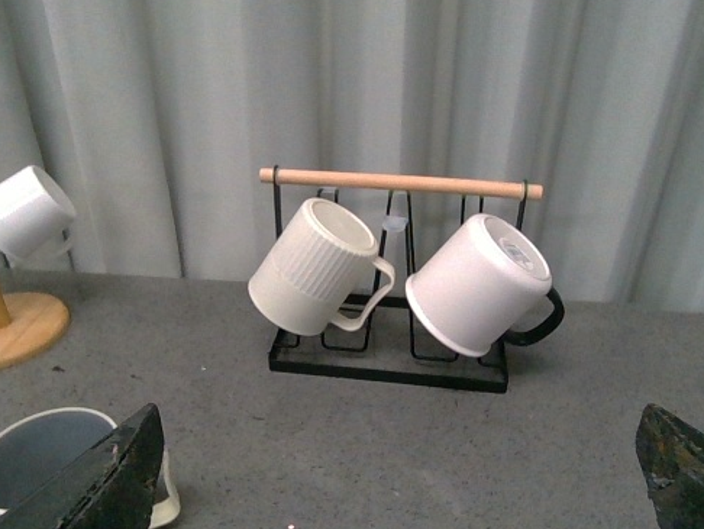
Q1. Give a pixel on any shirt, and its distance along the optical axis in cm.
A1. I don't see any shirt in this image.

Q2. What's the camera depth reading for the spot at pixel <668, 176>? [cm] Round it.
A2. The camera is 64 cm from the spot at pixel <668, 176>.

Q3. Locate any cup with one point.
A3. <36, 458>

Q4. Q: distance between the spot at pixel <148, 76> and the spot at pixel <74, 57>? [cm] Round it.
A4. That's roughly 7 cm.

